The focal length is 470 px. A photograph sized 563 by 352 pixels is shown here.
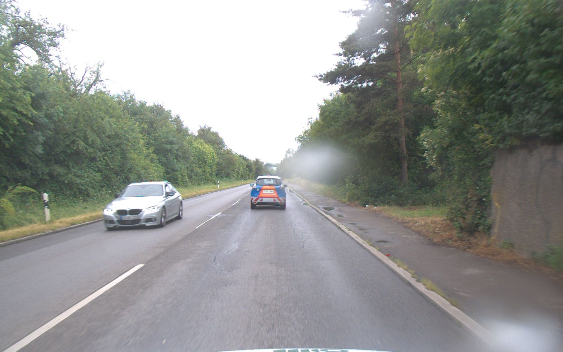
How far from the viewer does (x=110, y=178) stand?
30.1 meters

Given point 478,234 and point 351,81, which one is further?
point 351,81

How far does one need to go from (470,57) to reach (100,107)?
2662cm

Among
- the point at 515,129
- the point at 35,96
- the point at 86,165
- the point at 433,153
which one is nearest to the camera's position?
the point at 515,129

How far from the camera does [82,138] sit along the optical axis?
80.1 feet

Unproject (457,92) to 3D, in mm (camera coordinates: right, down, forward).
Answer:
(3840, -1716, 10579)

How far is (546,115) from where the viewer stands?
733cm

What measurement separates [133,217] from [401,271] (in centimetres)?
1003

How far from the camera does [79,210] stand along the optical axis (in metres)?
21.5

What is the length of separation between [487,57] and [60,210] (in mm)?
18961

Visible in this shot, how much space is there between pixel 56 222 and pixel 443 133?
12.5 meters

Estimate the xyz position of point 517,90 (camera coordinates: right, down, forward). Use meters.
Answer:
(3.84, -1.31, 7.87)

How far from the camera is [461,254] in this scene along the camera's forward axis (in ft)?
28.5

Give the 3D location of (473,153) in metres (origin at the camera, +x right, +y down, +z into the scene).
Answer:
(3.88, -0.39, 9.82)

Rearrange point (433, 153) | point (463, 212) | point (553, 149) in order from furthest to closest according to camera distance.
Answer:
point (433, 153) > point (463, 212) > point (553, 149)

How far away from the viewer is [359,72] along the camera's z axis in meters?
20.6

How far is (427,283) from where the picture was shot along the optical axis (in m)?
6.60

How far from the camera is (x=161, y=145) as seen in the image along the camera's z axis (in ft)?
169

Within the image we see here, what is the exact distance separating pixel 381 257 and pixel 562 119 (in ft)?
12.3

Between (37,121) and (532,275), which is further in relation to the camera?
(37,121)

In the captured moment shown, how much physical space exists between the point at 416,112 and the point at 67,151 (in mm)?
17673

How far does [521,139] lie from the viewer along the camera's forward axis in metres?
8.18
